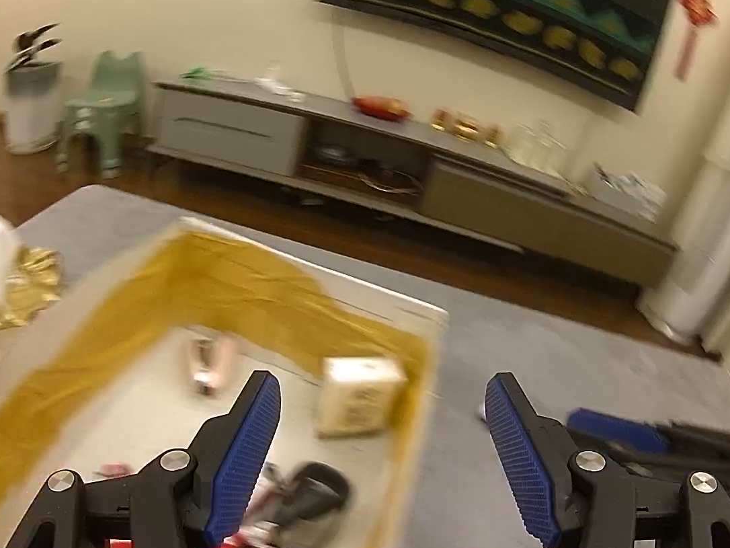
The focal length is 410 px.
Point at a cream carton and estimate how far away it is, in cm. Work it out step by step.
Pixel: (358, 397)
Endpoints: (318, 397), (396, 397)
Size in the image = 396 − 318 = 78 px
Real size ≈ 5.7 cm
Depth = focal length × real size ÷ size in the image = 410 × 5.7 ÷ 78 = 30.0 cm
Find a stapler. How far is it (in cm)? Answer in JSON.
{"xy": [208, 364], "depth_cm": 31.0}
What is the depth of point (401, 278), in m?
0.548
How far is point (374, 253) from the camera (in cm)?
154.3
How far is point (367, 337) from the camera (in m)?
0.314
